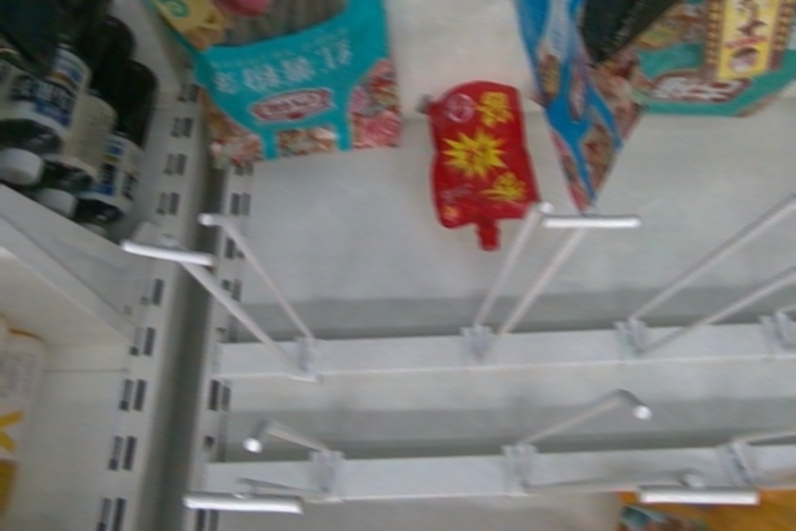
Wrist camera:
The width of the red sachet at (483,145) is 0.09 m.
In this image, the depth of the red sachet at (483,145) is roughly 0.61 m.
